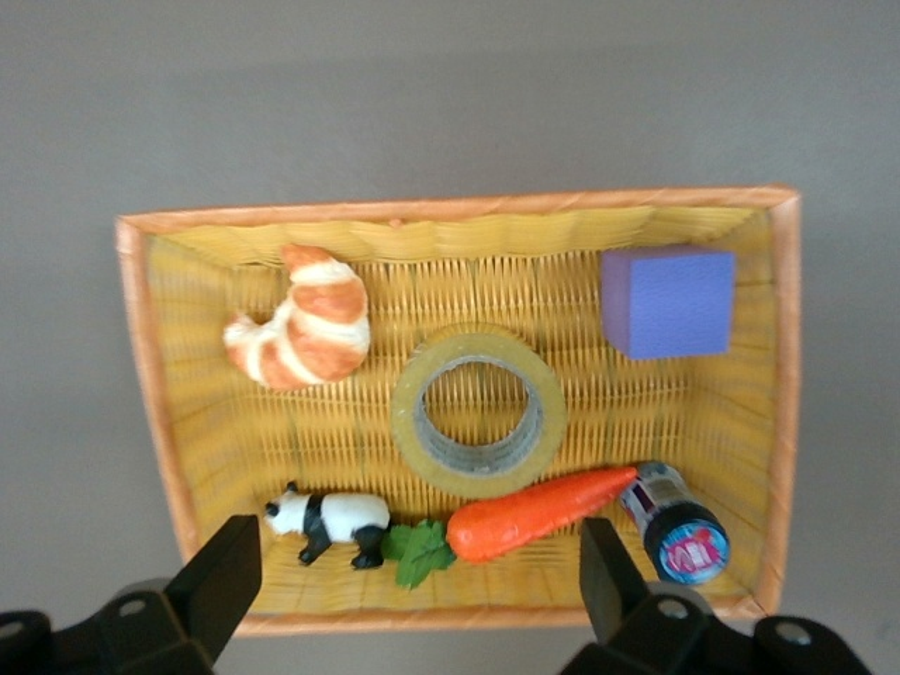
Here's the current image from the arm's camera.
Prompt: the tape at pixel (492, 470), width
Use millimeters.
Response: About 113 mm

Prompt: In this picture, how far from the camera is the tape at pixel (492, 470) in millimeters?
Response: About 363 mm

Prompt: Measure the croissant at pixel (314, 343) to the basket at pixel (511, 263), straight line. Use millimeters.
Response: About 144 mm

